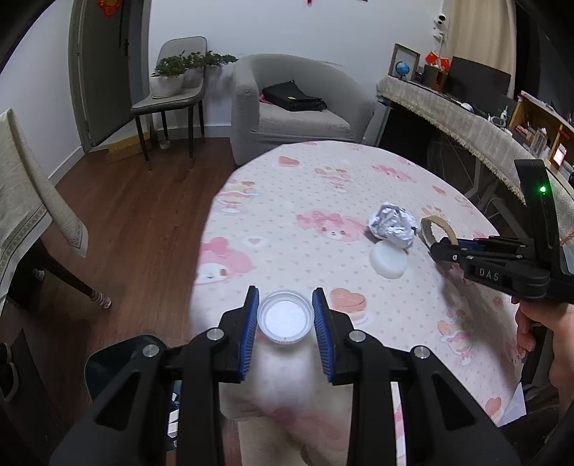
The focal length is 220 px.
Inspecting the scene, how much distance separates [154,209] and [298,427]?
1079mm

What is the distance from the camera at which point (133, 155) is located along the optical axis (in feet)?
4.194

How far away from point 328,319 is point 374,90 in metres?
1.811

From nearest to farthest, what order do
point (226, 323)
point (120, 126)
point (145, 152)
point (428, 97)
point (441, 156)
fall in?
point (226, 323)
point (428, 97)
point (145, 152)
point (441, 156)
point (120, 126)

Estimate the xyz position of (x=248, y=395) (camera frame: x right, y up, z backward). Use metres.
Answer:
(-0.023, -0.100, -0.112)

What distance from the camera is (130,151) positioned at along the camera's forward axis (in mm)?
1248

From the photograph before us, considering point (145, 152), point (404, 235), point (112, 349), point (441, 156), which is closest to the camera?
point (404, 235)

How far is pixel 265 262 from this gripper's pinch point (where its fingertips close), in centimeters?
5.5

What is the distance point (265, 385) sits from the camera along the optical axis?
11.6 centimetres

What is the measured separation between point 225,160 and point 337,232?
4.066ft

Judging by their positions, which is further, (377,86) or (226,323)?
(377,86)

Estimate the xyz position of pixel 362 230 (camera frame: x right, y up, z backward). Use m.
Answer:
(0.082, 0.007, -0.224)

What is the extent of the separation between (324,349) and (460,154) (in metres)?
1.675

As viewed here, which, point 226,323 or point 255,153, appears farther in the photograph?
point 255,153

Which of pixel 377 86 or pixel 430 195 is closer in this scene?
pixel 430 195

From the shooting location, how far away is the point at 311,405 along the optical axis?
10.9cm

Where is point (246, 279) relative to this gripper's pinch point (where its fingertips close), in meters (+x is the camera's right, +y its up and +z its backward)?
(-0.030, 0.002, -0.038)

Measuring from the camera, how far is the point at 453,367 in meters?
0.124

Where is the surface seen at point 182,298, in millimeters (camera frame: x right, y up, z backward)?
(-346, -204, -669)

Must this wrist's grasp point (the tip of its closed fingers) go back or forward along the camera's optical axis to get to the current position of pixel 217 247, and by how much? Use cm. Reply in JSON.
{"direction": "forward", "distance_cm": 5.5}

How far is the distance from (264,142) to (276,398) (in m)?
1.018

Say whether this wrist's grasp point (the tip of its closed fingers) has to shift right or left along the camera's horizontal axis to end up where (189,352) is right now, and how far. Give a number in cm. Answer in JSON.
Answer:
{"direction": "left", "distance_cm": 3.3}

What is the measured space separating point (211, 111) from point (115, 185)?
0.855 meters

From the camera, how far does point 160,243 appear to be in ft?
2.635

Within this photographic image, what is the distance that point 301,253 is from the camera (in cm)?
19.3

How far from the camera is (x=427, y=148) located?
4.510ft

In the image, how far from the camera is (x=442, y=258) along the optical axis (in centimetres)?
18.9
